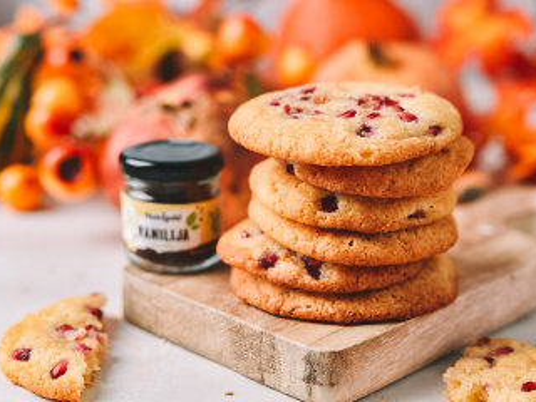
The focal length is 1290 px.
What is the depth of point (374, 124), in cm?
50.6
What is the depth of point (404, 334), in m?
0.515
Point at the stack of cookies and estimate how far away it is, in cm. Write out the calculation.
Position in the image: (349, 203)
Opposite edges: (305, 317), (389, 86)
Apparent span = √((389 - 305)² + (317 - 86)²) = 246 px
Real span ≈ 9.7 cm
Distance from the camera = focal length × real span / apparent span = 1290 × 9.7 / 246 = 50.9 cm
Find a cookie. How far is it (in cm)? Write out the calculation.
Position in the image: (345, 124)
Opposite edges: (228, 124), (461, 123)
Apparent span = √((461 - 228)² + (124 - 123)²) = 233 px
Real span ≈ 9.1 cm
Distance from the camera = focal length × real span / apparent span = 1290 × 9.1 / 233 = 50.4 cm
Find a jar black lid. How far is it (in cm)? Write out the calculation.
Position in the image: (171, 159)
Opposite edges: (119, 161), (221, 159)
Apparent span = √((221 - 119)² + (161 - 159)²) = 102 px
Real span ≈ 4.3 cm
Distance from the camera = focal length × real span / apparent span = 1290 × 4.3 / 102 = 54.4 cm
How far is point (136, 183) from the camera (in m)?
0.547
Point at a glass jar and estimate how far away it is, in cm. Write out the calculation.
Position in the image: (171, 205)
Opposite edges: (171, 139), (171, 272)
Apparent span = 272 - 139 = 133 px
Real span ≈ 5.6 cm
Distance from the camera = focal length × real span / apparent span = 1290 × 5.6 / 133 = 54.3 cm
